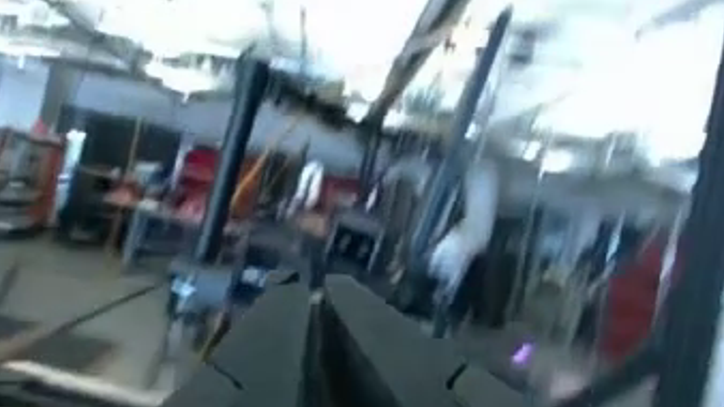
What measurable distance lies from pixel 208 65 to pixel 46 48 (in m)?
1.11

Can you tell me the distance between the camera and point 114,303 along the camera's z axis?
12.378ft

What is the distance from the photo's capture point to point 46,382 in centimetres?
64.2

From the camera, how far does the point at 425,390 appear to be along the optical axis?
0.07m

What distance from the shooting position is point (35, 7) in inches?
170.41

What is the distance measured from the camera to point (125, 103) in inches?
178.63

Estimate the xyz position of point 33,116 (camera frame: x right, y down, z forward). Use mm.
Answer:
(-2221, -586, 4405)

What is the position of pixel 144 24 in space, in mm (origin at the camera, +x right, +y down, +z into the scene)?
(-1458, -1202, 4465)

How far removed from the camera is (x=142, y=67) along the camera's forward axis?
4.53m

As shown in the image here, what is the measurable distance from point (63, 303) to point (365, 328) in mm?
3853

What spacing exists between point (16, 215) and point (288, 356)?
16.217 feet

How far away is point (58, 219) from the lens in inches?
177.16

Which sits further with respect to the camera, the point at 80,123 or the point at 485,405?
the point at 80,123

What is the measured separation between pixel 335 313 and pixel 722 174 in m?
0.72

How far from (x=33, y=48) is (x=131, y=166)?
1037 mm

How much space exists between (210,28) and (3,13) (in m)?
1.40

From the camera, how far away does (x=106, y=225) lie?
180.02 inches

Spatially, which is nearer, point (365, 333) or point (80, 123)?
point (365, 333)

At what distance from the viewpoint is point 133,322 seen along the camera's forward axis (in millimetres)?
3526

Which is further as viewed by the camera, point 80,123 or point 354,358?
point 80,123

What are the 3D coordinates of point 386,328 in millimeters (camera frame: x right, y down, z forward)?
(3, 15, 85)
